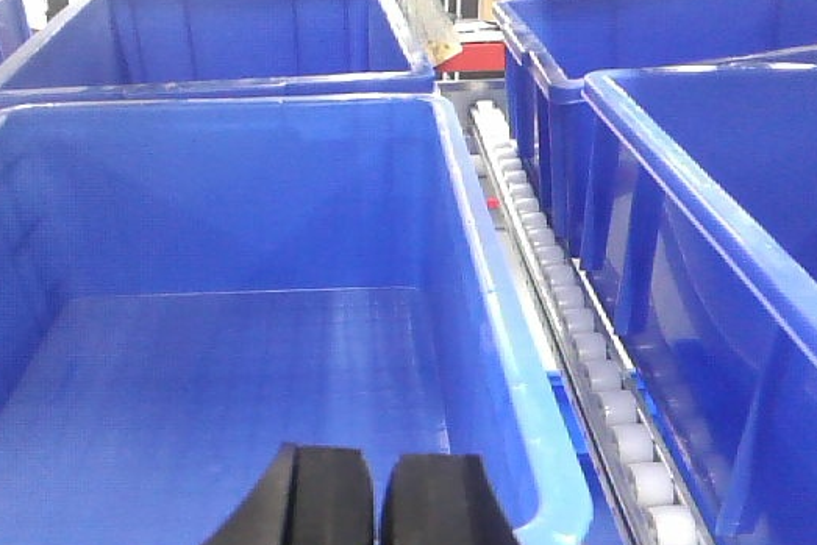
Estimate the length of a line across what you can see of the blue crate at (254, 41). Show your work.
Actual size ≈ 33.4 cm
Edge pixels: (17, 52), (410, 35)
Size in pixels = √((410 − 17)² + (52 − 35)²) = 393 px
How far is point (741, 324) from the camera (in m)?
0.363
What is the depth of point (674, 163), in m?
0.424
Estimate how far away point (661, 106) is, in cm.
57.0
